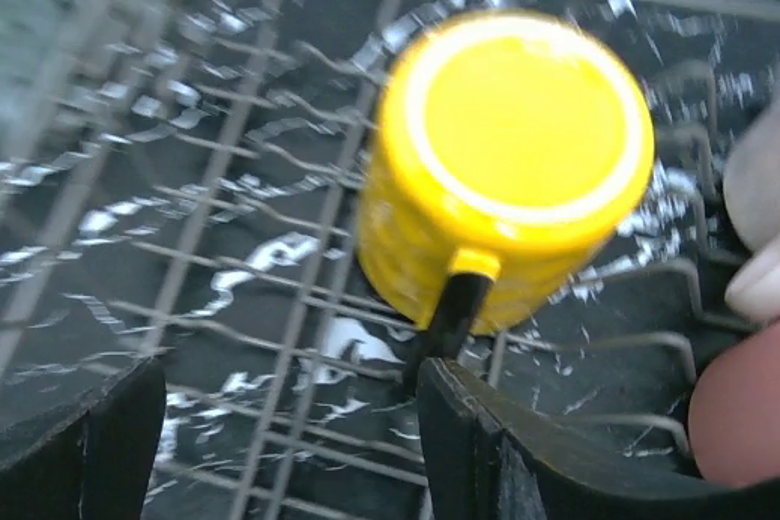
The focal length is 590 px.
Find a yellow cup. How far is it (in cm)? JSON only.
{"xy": [511, 154], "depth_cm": 16.8}
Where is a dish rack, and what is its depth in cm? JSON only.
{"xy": [188, 63], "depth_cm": 31.2}
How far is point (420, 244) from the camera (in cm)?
18.5
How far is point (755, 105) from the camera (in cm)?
27.8
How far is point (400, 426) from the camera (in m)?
0.24
